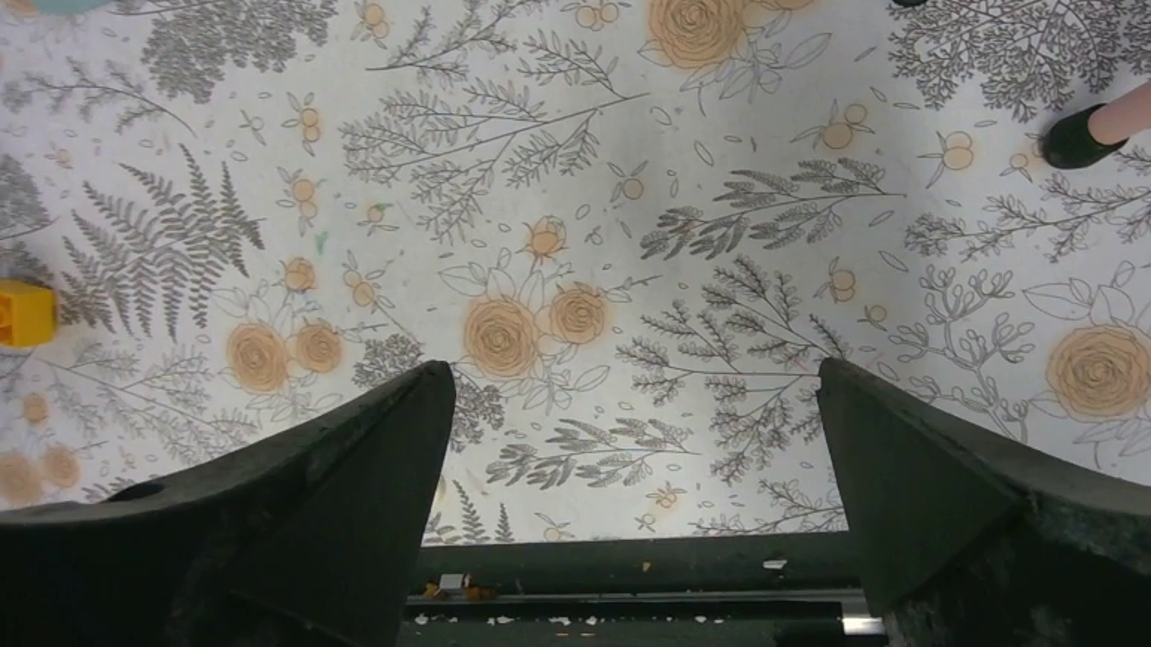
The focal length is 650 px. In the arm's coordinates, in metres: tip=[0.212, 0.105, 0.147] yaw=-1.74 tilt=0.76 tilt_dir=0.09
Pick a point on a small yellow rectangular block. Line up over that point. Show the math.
Small yellow rectangular block: at (29, 304)
Where the gripper would land: (716, 290)
Offset right in the picture ≈ -0.386 m
Offset up in the picture ≈ -0.014 m
Picture right, in the arm's axes = (cos(yaw), sin(yaw)) = (cos(-1.74), sin(-1.74)) = (-0.168, -0.986)
Picture up, in the arm's axes = (-sin(yaw), cos(yaw)) = (0.986, -0.168)
Move = offset right × picture right + offset up × picture up = -0.386 × (-0.168, -0.986) + (-0.014) × (0.986, -0.168) = (0.051, 0.383) m
New position = tip + move = (0.212, 0.105) + (0.051, 0.383) = (0.263, 0.488) m
Length of the move = √(0.051² + 0.383²) = 0.386 m
Already lined up (within 0.02 m)? 0.386 ≥ 0.02, so no
